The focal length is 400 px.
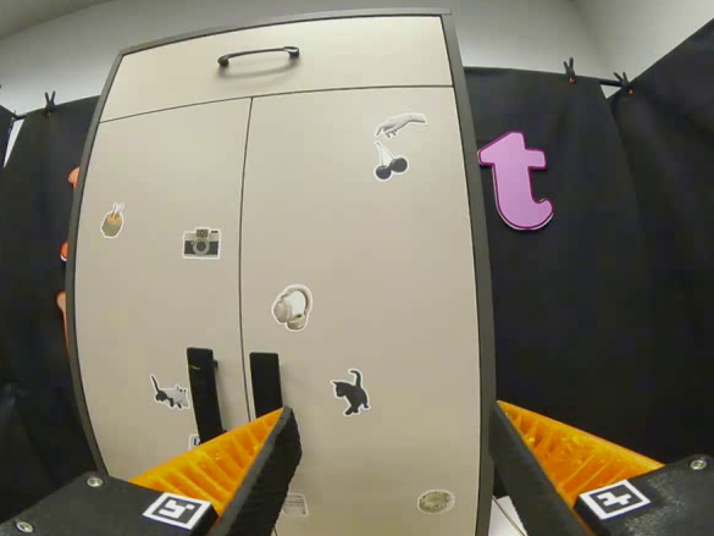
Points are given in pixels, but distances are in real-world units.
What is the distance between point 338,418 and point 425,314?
0.520 ft

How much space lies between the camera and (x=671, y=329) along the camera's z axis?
30.56 inches

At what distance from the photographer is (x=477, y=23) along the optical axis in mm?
1641

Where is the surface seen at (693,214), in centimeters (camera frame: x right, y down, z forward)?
(84.2, -12.7, 70.3)

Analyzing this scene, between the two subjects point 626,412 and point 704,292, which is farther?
point 626,412

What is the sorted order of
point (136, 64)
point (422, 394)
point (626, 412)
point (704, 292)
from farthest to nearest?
point (626, 412)
point (704, 292)
point (136, 64)
point (422, 394)

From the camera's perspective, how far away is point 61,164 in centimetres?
96.8

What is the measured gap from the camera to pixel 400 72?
17.77 inches

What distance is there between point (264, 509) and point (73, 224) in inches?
20.79

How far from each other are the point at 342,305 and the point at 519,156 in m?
0.817

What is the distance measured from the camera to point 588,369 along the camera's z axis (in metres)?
0.866

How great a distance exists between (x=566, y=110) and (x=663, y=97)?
0.326m

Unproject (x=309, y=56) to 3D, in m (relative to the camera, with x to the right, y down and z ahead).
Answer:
(-0.071, -0.328, 0.465)

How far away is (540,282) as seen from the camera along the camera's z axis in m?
0.924

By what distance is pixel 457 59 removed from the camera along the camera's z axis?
1.491ft

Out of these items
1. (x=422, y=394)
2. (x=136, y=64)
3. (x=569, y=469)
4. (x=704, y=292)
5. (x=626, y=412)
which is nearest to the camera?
(x=569, y=469)

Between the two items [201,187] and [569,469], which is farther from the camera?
[201,187]

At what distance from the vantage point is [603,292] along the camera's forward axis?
2.927 ft

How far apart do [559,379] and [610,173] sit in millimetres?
676

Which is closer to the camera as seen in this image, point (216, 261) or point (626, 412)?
point (216, 261)

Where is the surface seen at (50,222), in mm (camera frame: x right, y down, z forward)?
(-990, -129, 964)

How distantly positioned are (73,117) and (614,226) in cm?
175.0

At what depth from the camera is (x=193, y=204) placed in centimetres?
43.6
